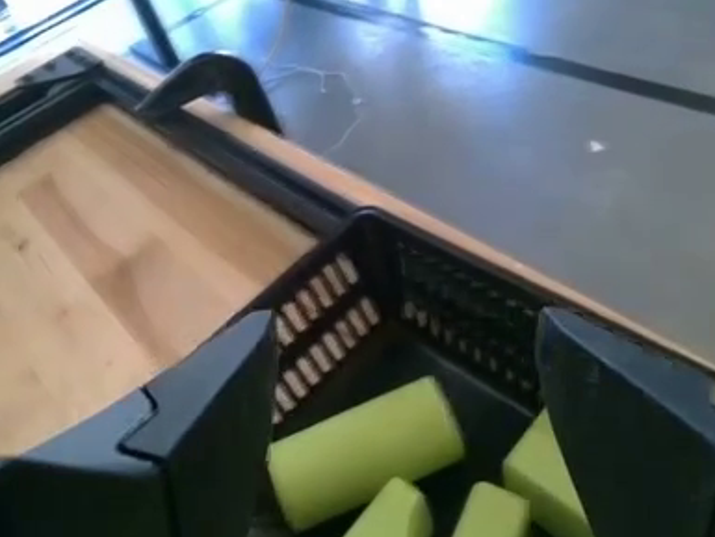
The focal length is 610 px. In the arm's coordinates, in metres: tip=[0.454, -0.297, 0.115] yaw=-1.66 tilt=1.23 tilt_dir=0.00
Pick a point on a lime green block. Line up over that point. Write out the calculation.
Lime green block: at (491, 534)
Going straight down, the gripper lands at: (478, 530)
Error right in the image ≈ 0.003 m
Error up in the image ≈ -0.001 m
Image right, in the arm's axes = (cos(yaw), sin(yaw)) = (cos(-1.66), sin(-1.66)) = (-0.089, -0.996)
Image up, in the arm's axes = (-sin(yaw), cos(yaw)) = (0.996, -0.089)
Move = error right × image right + error up × image up = 0.003 × (-0.089, -0.996) + (-0.001) × (0.996, -0.089) = (-0.001, -0.003) m
Target = tip + move = (0.454, -0.297) + (-0.001, -0.003) = (0.453, -0.300) m
Length of the move = √((-0.001)² + (-0.003)²) = 0.003 m
Lined up before moving (within 0.02 m)? 0.003 < 0.02, so yes
